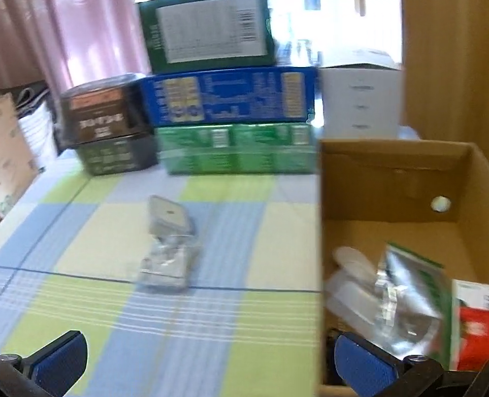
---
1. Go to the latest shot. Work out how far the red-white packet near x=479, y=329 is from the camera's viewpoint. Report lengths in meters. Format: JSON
{"value_m": 0.266}
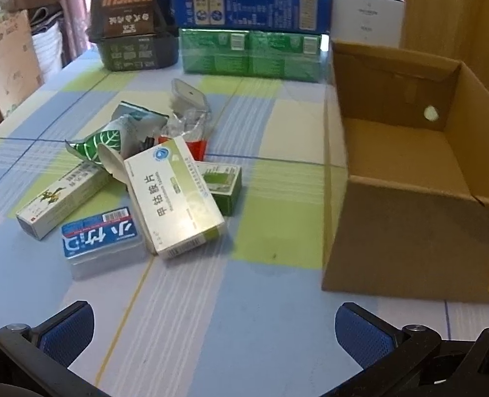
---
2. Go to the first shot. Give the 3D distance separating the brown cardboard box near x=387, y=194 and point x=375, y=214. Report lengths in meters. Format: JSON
{"value_m": 0.037}
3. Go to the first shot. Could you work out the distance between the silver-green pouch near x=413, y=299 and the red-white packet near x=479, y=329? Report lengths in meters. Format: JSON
{"value_m": 0.072}
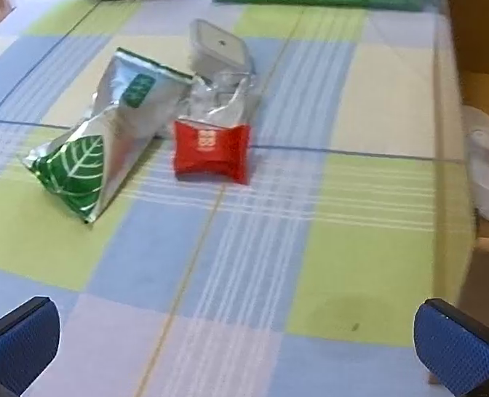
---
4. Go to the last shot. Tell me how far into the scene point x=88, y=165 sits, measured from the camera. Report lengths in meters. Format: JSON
{"value_m": 0.422}
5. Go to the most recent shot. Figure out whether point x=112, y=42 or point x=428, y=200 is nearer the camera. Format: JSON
{"value": "point x=428, y=200"}
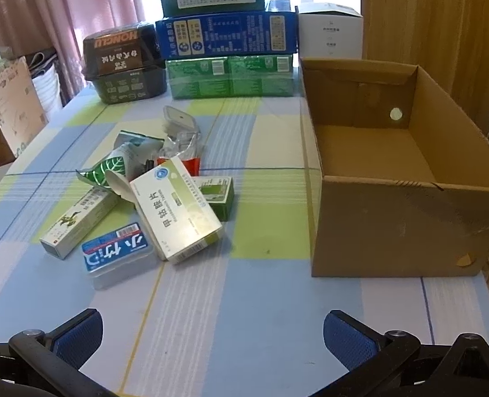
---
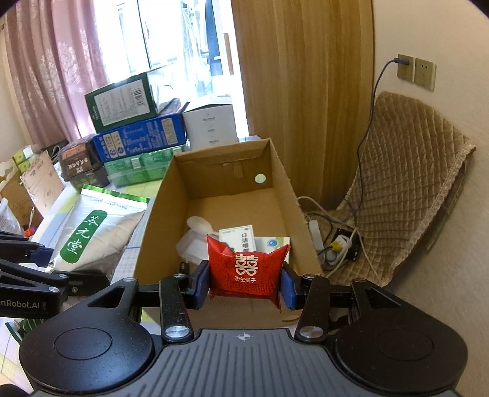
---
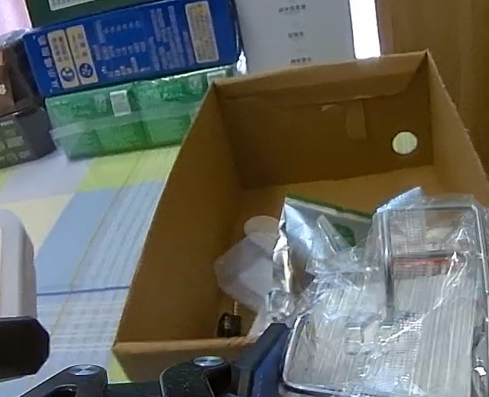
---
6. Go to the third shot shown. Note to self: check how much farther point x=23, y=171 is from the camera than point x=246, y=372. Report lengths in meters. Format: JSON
{"value_m": 0.155}
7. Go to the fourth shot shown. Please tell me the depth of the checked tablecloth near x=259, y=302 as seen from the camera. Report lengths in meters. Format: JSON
{"value_m": 0.327}
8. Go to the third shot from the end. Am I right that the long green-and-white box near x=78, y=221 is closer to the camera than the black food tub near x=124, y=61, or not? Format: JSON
{"value": true}
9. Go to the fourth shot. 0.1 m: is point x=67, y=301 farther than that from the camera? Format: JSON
{"value": true}
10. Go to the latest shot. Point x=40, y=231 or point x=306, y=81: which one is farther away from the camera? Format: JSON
{"value": "point x=40, y=231"}
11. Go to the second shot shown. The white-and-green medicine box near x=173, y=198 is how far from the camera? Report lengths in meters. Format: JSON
{"value_m": 0.358}
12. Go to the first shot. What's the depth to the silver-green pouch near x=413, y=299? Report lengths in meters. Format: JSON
{"value_m": 0.320}
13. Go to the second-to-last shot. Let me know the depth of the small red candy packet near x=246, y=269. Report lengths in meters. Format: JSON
{"value_m": 0.121}
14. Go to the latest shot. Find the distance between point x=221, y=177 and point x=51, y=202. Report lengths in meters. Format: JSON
{"value_m": 0.279}
